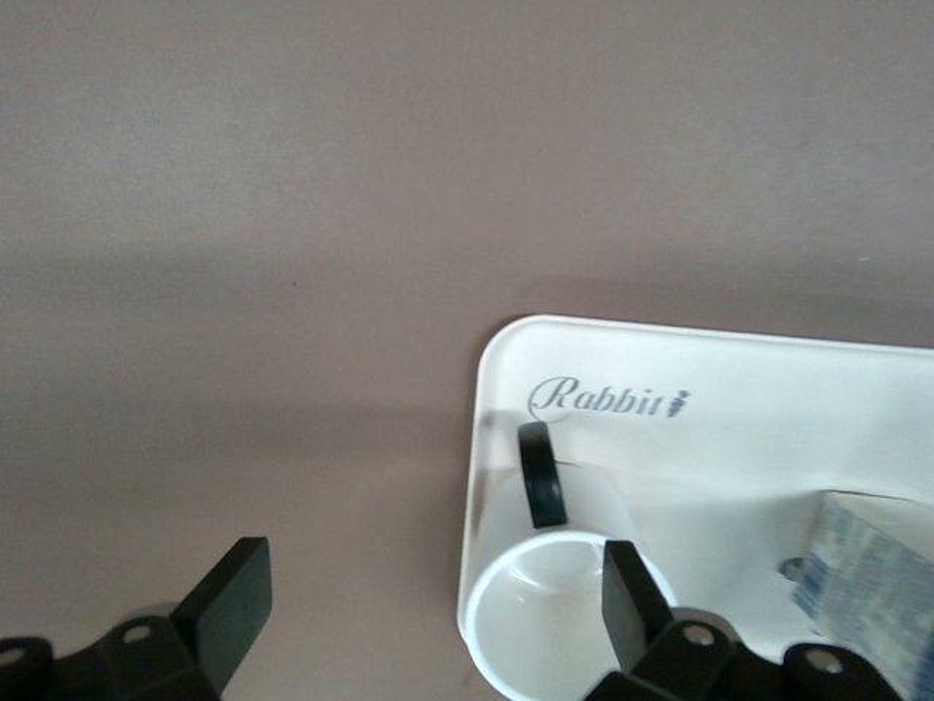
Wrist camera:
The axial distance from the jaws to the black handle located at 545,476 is 3.5 inches.
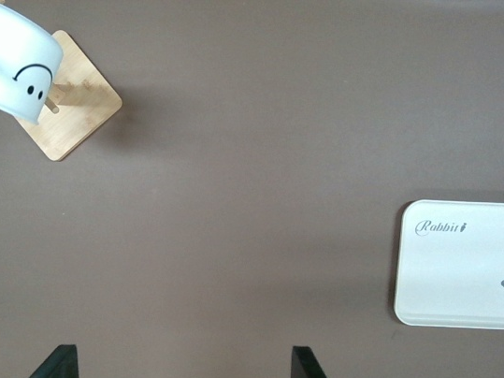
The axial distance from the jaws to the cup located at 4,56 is 7.4 inches.
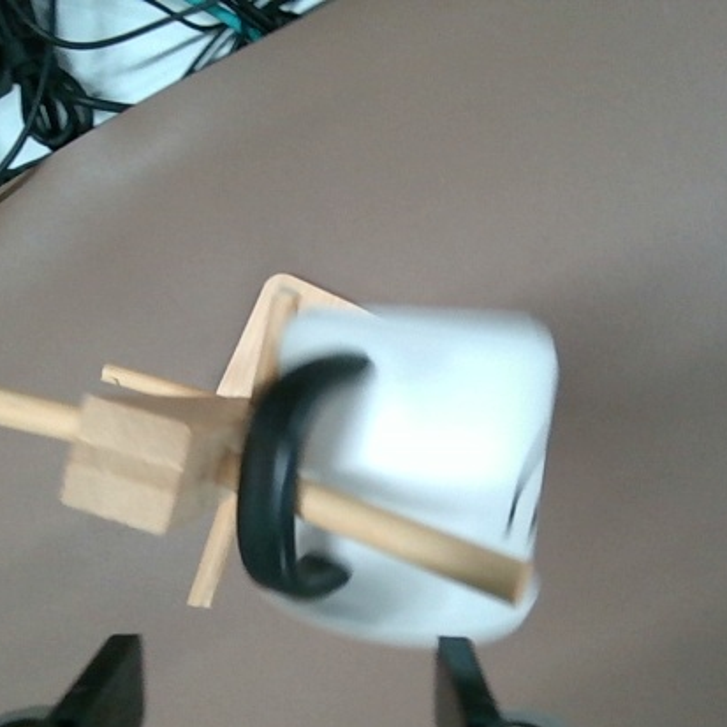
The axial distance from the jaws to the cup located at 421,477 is 0.9 inches.
